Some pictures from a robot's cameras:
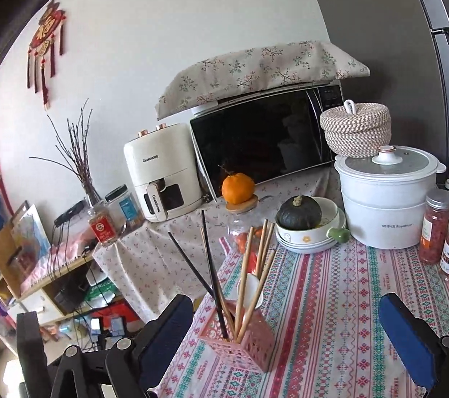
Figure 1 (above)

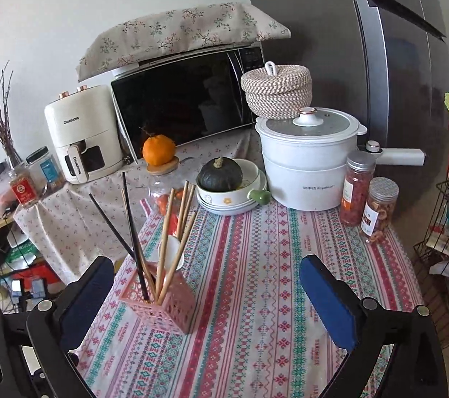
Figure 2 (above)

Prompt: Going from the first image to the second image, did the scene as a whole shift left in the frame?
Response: yes

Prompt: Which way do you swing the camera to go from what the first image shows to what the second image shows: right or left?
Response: right

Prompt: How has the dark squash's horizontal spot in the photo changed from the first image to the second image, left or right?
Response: left

